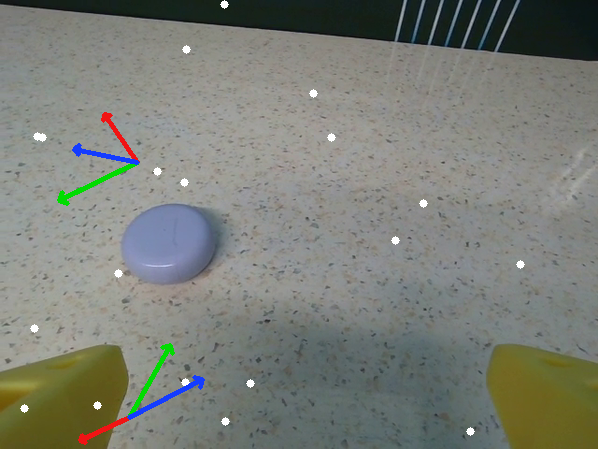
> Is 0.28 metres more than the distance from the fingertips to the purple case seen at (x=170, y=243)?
Yes.
